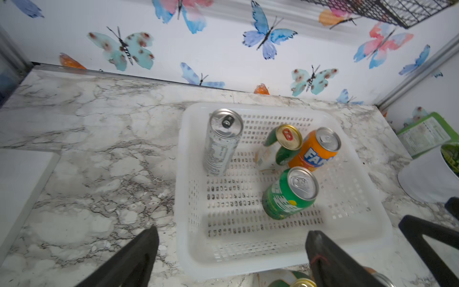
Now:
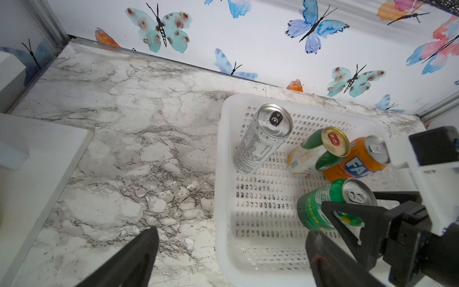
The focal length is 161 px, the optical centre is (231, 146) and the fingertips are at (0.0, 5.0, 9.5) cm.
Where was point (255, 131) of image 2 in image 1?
[209, 134]
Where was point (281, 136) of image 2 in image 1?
[233, 137]
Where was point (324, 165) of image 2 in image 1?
[283, 160]
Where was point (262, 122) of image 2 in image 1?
[215, 126]
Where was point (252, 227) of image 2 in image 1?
[223, 226]
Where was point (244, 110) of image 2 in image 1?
[206, 117]
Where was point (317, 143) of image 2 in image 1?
[273, 140]
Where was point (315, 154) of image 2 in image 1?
[273, 150]
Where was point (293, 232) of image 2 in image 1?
[264, 225]
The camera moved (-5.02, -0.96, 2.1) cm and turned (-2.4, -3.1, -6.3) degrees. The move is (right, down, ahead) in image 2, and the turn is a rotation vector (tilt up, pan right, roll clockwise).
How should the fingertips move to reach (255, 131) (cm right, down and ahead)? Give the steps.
In image 1: (209, 134)
Lens distortion: small
With the camera's turn undone = (209, 134) rotated by (2.4, 3.1, 6.3) degrees = (220, 125)
Parallax in x = 220 - 255 = -35 px
Pixels from centre = 220 - 231 = -11 px
Depth = (focal length * move right - pixels from centre * move ahead) / parallax = (161 * (-5.02) - (-11) * 2.1) / (-35) = (-808.22 - (-23.1)) / (-35) = -785.12 / (-35) = 22.4 cm
Right of the camera = (x - centre x) * depth / focal length = (255 - 231) * 22.4 / 161 = 3.3 cm
Down from the camera = (y - centre y) * depth / focal length = (131 - 146) * 22.4 / 161 = -2.1 cm
From the fingertips = (right, down, depth) - fingertips = (3.3, -2.1, 22.4) - (0.0, 5.0, 9.5) = (3.3, -7.1, 12.9) cm
Between the fingers? no
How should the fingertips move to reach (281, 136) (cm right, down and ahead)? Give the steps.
In image 1: (233, 137)
Lens distortion: small
With the camera's turn undone = (233, 137) rotated by (2.4, 3.1, 6.3) degrees = (243, 131)
Parallax in x = 243 - 281 = -38 px
Pixels from centre = 243 - 231 = 12 px
Depth = (focal length * move right - pixels from centre * move ahead) / parallax = (161 * (-5.02) - 12 * 2.1) / (-38) = (-808.22 - 25.2) / (-38) = -833.42 / (-38) = 21.9 cm
Right of the camera ≈ 6.8 cm
Down from the camera ≈ -1.2 cm
From the fingertips = (right, down, depth) - fingertips = (6.8, -1.2, 21.9) - (0.0, 5.0, 9.5) = (6.8, -6.2, 12.4) cm
Between the fingers? no
